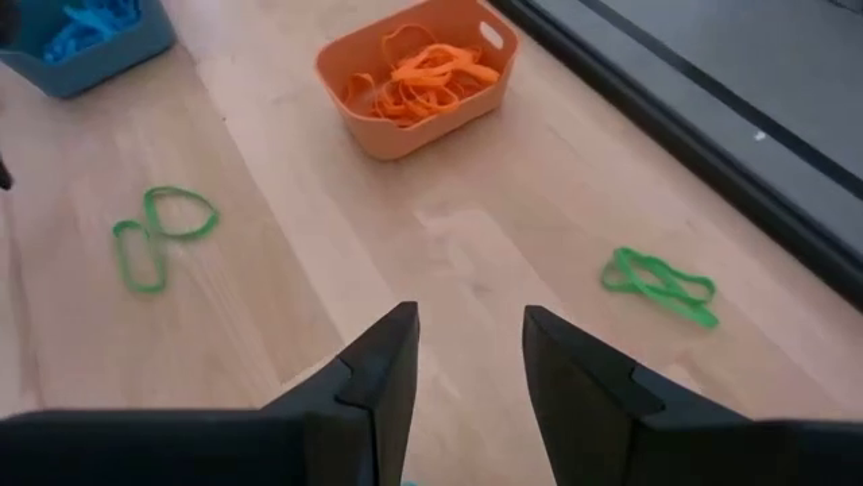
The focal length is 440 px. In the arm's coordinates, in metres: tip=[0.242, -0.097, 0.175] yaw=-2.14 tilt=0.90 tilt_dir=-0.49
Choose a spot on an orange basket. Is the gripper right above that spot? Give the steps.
Orange basket: at (463, 20)
Spot straight below the gripper: (481, 428)
Gap right in the picture ≈ 0.002 m
Gap up in the picture ≈ 0.328 m
Picture right, in the arm's axes = (cos(yaw), sin(yaw)) = (cos(-2.14), sin(-2.14)) = (-0.539, -0.842)
Picture up, in the arm's axes = (-sin(yaw), cos(yaw)) = (0.842, -0.539)
Move = gap right × picture right + gap up × picture up = 0.002 × (-0.539, -0.842) + 0.328 × (0.842, -0.539) = (0.275, -0.178) m
Goal = tip + move = (0.242, -0.097) + (0.275, -0.178) = (0.517, -0.275) m
Length of the move = √(0.275² + (-0.178)²) = 0.328 m
Lined up (within 0.02 m)? 0.328 ≥ 0.02, so no
